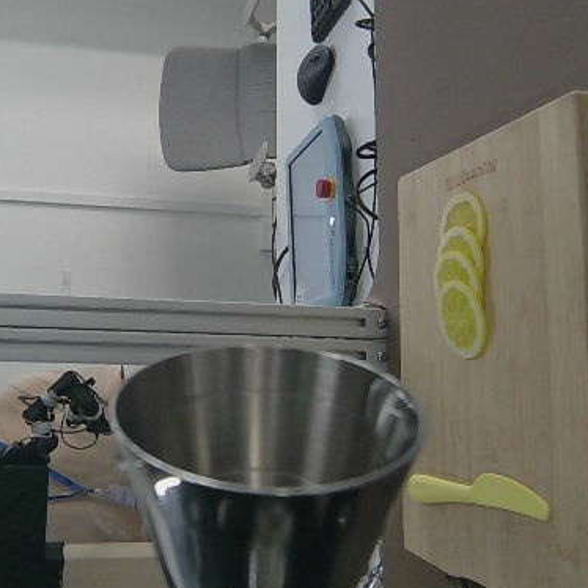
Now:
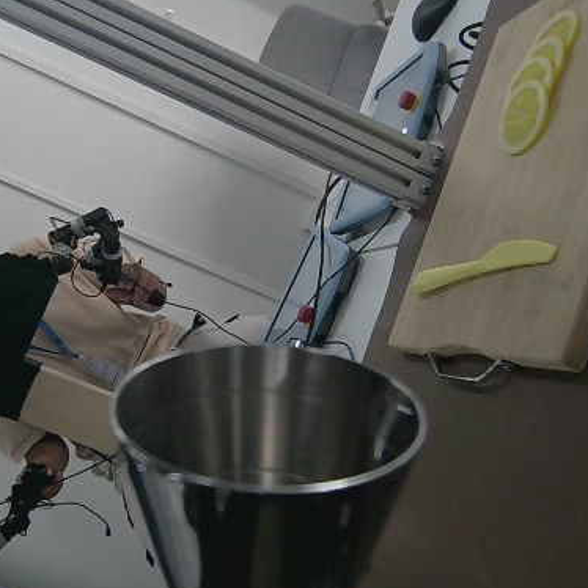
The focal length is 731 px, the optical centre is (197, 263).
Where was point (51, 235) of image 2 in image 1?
[25, 414]
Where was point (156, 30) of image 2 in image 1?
[62, 310]
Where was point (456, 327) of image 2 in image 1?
[472, 560]
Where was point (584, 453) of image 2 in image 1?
out of view
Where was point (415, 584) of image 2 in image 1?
out of view
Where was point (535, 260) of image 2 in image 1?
[531, 513]
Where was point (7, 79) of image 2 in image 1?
out of view
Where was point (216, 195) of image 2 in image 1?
[166, 250]
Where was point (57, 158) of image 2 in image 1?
[0, 273]
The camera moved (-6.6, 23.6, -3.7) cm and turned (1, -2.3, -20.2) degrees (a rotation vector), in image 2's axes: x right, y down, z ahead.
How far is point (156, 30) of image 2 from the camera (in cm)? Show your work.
In image 1: (62, 310)
Lens distortion: small
With the camera's turn undone = (62, 310) rotated by (-1, 2.3, 20.2) degrees = (81, 278)
Shift in y = 278 − 30 = 248 px
Pixels from centre = 278 − 263 = 15 px
Depth = (focal length × move down − pixels from centre × move ahead) / shift = (731 × 23.6 − 15 × (-3.7)) / 248 = (17251.6 − (-55.5)) / 248 = 17307.1 / 248 = 69.8 cm
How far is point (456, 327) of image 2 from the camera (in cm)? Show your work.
In image 1: (472, 560)
Lens distortion: small
With the camera's turn undone = (472, 560) rotated by (-1, 2.3, 20.2) degrees = (383, 663)
Shift in y = 663 − 327 = 336 px
Pixels from centre = 663 − 263 = 400 px
Depth = (focal length × move down − pixels from centre × move ahead) / shift = (731 × 23.6 − 400 × (-3.7)) / 336 = (17251.6 − (-1480)) / 336 = 18731.6 / 336 = 55.7 cm
